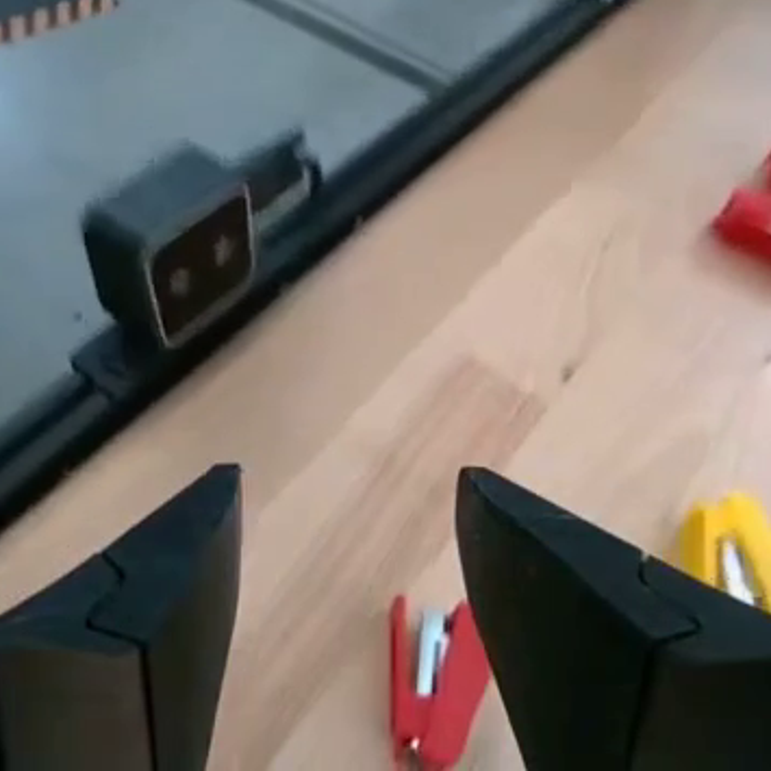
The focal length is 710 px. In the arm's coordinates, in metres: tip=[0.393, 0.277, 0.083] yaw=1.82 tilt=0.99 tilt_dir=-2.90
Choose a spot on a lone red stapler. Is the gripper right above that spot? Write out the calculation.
Lone red stapler: pixel (435, 674)
Where the gripper would land: (320, 660)
Offset right in the picture ≈ 0.027 m
Offset up in the picture ≈ -0.006 m
Picture right, in the arm's axes = (cos(yaw), sin(yaw)) = (cos(1.82), sin(1.82)) = (-0.247, 0.969)
Picture up, in the arm's axes = (-sin(yaw), cos(yaw)) = (-0.969, -0.247)
Move = offset right × picture right + offset up × picture up = 0.027 × (-0.247, 0.969) + (-0.006) × (-0.969, -0.247) = (-0.001, 0.028) m
New position = tip + move = (0.393, 0.277) + (-0.001, 0.028) = (0.392, 0.305) m
Distance to move = √((-0.001)² + 0.028²) = 0.028 m
Lined up (within 0.02 m)? 0.028 ≥ 0.02, so no
